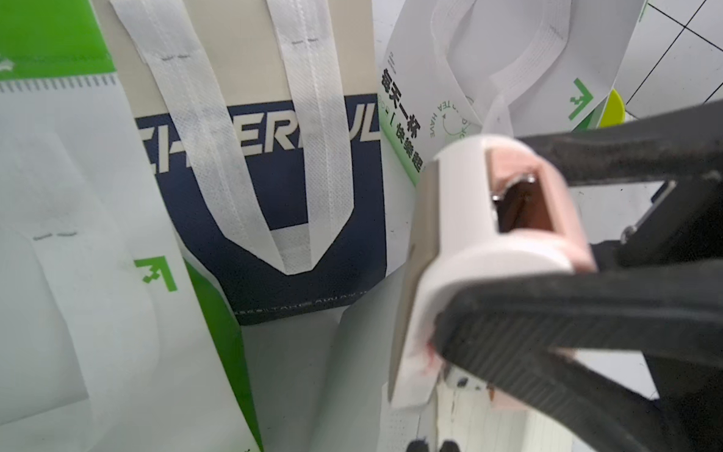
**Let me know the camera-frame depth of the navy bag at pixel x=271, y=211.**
About 0.229 m.

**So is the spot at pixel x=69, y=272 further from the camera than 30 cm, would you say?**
no

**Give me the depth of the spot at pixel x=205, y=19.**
About 0.184 m from the camera.

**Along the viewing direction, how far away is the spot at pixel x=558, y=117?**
It's roughly 0.256 m from the lens.

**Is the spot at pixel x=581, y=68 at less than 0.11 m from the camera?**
no

